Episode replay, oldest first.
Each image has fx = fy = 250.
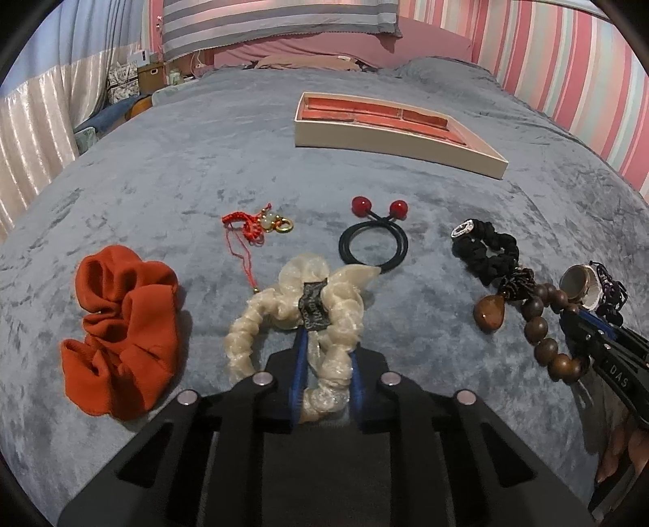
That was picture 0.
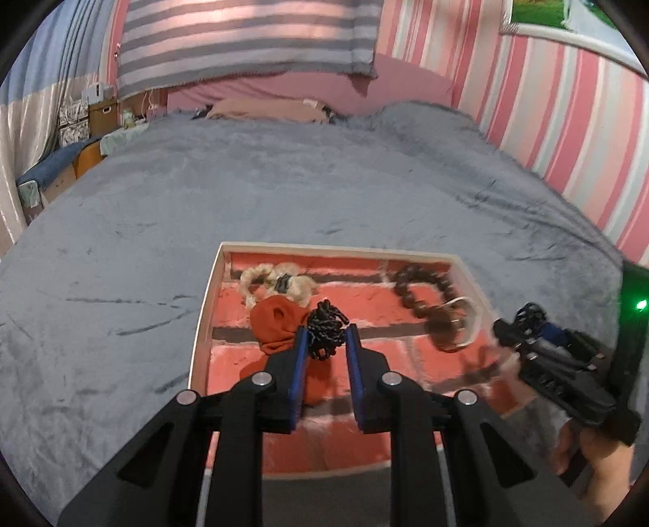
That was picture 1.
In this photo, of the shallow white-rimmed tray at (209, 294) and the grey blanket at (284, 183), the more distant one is the grey blanket.
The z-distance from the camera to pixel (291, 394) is 7 centimeters.
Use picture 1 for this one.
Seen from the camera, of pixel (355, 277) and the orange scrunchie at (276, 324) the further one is pixel (355, 277).
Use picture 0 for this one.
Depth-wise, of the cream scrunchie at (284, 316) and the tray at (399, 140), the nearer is the cream scrunchie.
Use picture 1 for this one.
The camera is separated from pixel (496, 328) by 18 centimeters.
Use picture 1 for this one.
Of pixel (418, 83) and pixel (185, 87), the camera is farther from pixel (418, 83).
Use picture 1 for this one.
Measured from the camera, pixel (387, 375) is 8 centimeters away.
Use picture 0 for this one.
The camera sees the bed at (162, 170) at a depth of 25 centimeters.
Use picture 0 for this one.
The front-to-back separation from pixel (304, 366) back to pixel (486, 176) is 21 centimeters.
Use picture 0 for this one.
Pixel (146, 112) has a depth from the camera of 55 centimeters.
